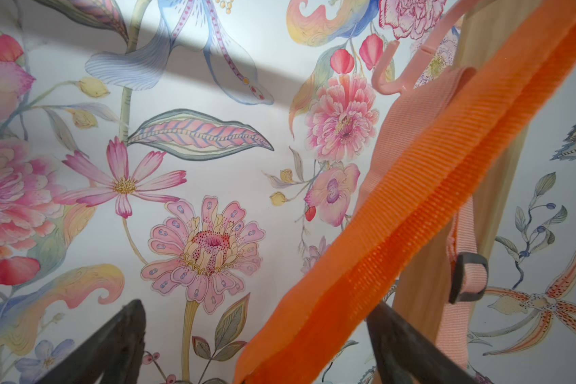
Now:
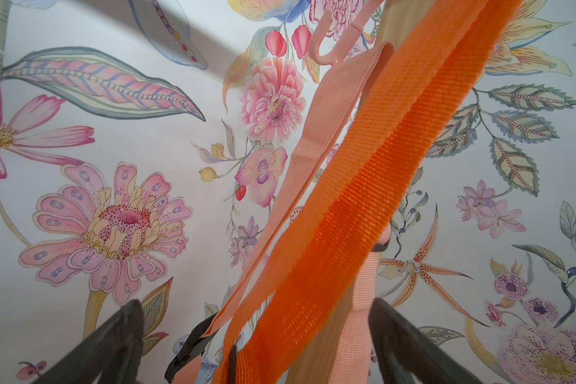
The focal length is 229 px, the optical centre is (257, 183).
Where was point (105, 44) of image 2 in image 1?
[191, 102]
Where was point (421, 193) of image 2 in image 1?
[555, 206]
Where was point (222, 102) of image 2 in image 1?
[289, 130]
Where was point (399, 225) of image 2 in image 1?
[519, 247]
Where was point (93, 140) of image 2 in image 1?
[185, 180]
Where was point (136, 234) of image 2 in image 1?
[219, 254]
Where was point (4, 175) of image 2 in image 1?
[131, 213]
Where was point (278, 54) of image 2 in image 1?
[345, 71]
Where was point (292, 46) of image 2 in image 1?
[360, 59]
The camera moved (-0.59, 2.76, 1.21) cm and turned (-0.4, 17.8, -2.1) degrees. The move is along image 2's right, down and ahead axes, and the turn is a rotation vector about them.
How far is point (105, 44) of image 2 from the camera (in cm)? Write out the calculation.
Same point in image 1: (191, 102)
Lens distortion: small, but non-square pixels can throw off triangulation
Depth ≈ 20.1 cm
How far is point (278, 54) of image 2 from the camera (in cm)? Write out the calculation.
Same point in image 1: (345, 71)
Lens distortion: small, but non-square pixels can throw off triangulation
Depth ≈ 32.5 cm
